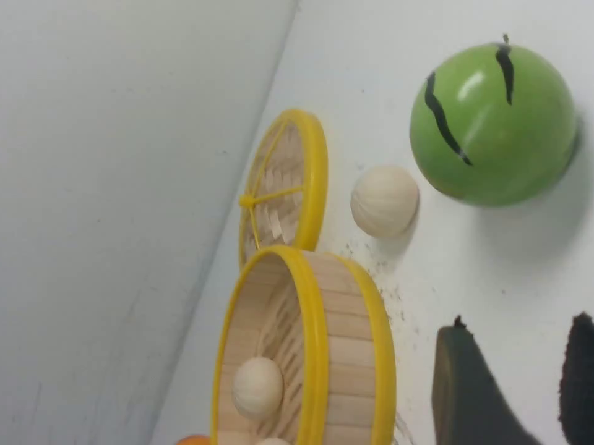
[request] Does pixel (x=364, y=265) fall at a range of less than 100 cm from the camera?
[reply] Yes
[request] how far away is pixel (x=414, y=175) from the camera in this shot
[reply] About 40 cm
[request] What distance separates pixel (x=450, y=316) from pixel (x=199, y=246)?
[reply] About 59 cm
